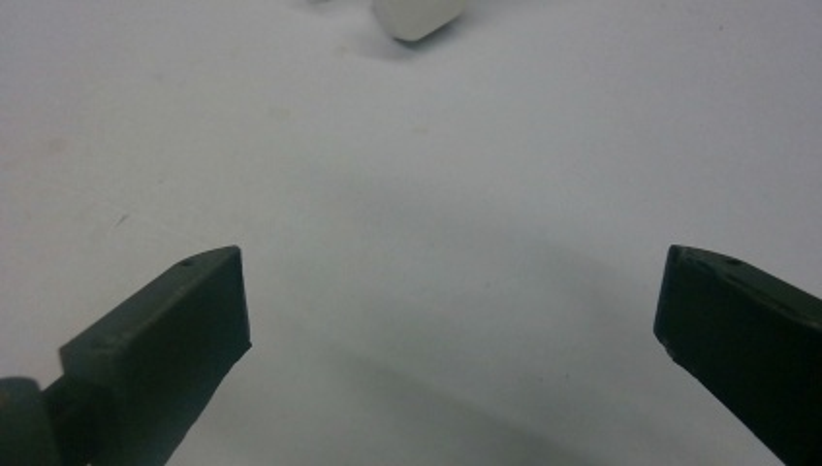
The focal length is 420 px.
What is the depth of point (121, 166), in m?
0.164
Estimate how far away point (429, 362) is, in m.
0.128
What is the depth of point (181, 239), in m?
0.148
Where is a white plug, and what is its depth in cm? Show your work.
Location: (406, 22)
Edges: (379, 20), (450, 20)
Size in pixels = 450 − 379 = 71 px
Actual size ≈ 3.2 cm
Depth = focal length × actual size / size in pixels = 420 × 3.2 / 71 = 18.9 cm
